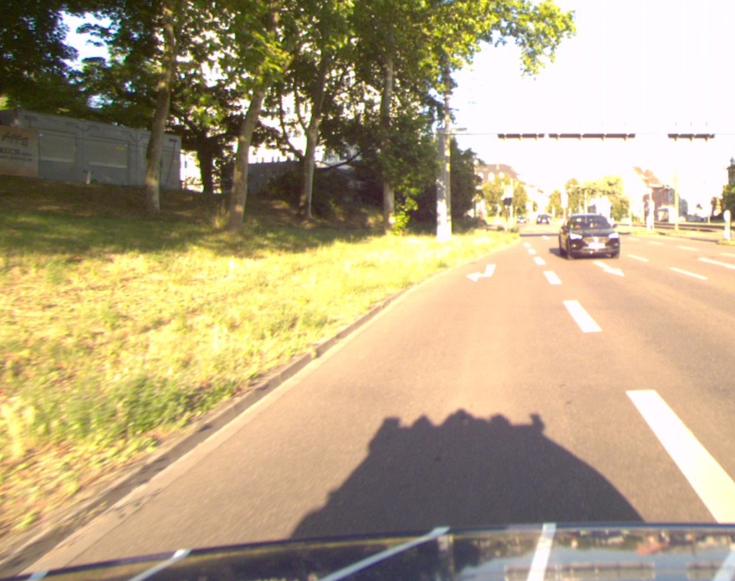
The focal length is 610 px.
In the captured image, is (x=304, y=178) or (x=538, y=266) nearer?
(x=538, y=266)

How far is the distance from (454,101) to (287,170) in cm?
1159

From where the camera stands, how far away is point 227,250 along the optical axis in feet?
59.9

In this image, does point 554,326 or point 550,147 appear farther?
point 550,147

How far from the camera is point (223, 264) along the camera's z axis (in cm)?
1641

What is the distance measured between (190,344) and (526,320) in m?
4.80

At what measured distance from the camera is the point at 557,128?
29.8m

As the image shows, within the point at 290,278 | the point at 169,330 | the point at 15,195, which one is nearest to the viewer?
the point at 169,330

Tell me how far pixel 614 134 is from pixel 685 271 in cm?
1514

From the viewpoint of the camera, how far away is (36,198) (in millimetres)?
24772

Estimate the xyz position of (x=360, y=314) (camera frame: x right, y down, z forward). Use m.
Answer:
(0.02, 0.39, 10.74)

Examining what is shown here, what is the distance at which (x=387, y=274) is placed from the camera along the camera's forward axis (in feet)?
58.4

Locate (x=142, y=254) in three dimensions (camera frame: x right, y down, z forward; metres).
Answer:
(-4.53, -0.87, 15.36)

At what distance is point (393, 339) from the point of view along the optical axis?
30.4ft

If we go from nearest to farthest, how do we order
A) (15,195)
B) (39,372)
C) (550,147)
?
(39,372), (15,195), (550,147)

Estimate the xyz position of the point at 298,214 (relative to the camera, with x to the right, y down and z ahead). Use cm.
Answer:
(-333, -432, 3644)

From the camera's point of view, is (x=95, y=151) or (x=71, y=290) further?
(x=95, y=151)

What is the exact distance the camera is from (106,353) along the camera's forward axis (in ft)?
27.2

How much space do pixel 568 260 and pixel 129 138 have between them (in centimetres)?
2107

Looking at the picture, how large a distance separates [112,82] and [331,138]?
11.5 meters

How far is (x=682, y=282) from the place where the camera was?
42.7 feet

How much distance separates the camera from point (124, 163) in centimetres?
3129

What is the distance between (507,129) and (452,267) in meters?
12.4
